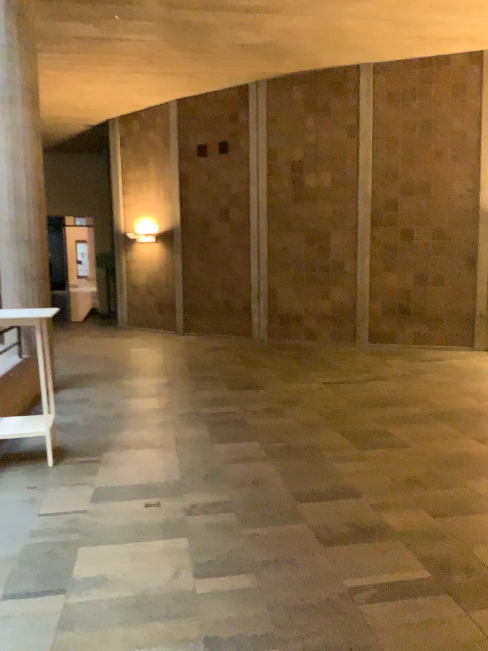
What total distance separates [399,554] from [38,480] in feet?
8.15

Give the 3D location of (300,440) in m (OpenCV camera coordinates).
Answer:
(0.49, 1.04, 4.66)

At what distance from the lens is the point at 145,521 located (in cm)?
325

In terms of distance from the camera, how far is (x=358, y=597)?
2.51m

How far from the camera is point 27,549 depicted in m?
2.96

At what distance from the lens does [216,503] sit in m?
3.48

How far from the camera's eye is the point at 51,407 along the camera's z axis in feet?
14.5

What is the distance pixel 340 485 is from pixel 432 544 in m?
0.86

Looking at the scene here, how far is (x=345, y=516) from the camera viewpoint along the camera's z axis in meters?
3.29

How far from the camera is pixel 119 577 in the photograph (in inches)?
106

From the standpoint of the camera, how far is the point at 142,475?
3918mm

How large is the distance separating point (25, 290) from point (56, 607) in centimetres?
258

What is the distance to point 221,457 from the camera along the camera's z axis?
4.26 m

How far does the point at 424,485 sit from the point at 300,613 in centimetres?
165

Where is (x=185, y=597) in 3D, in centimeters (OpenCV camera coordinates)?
(-27, 130, 253)

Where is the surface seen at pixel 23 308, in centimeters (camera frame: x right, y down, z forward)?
(-176, -8, 433)
